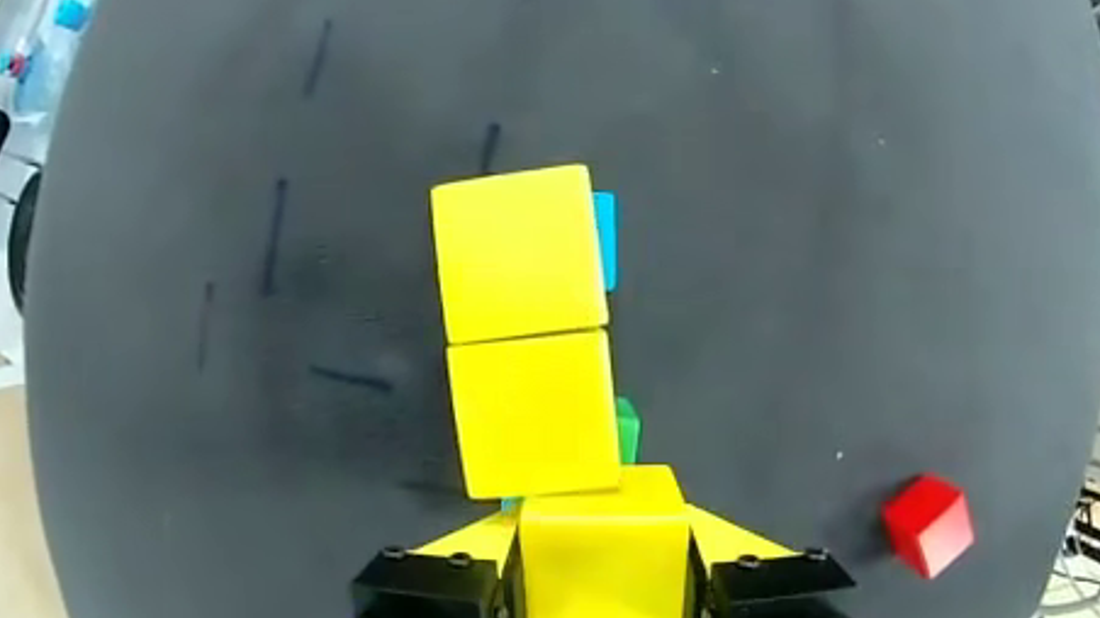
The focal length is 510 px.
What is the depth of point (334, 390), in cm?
17.8
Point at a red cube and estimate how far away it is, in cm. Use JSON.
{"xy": [928, 524], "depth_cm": 16.6}
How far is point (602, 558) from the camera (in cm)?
9.3
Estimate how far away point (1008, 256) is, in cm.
19.5
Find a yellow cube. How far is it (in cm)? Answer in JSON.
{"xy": [517, 244], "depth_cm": 9.3}
